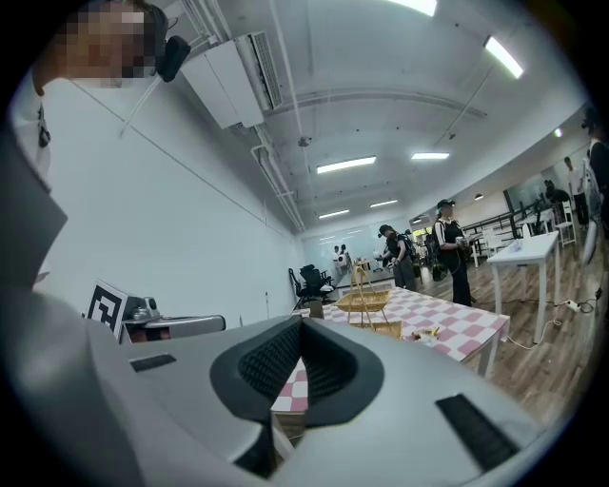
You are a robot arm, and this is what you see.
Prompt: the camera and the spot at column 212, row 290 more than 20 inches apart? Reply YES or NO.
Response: YES

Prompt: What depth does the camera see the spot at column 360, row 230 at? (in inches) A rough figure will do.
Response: around 203 inches

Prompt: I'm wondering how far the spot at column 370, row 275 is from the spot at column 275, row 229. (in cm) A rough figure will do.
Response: around 230 centimeters

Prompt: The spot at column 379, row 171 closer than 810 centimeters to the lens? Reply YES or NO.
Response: YES

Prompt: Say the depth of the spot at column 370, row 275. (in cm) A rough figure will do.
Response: around 212 centimeters

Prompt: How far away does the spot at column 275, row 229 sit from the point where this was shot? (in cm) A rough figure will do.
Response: around 338 centimeters

